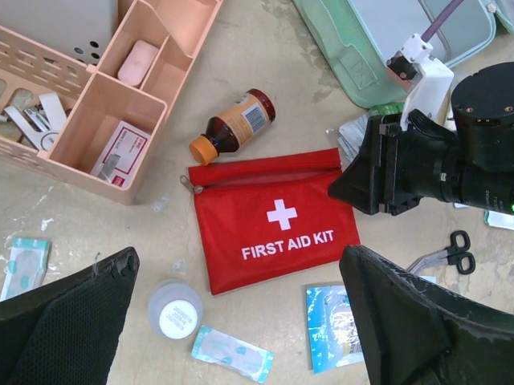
Q1. On which side, left or right, of the fingers is the red pouch?
A1. right

Q2. How far the fingers are from the brown bottle (inches)? Number only.
A2. 9.6

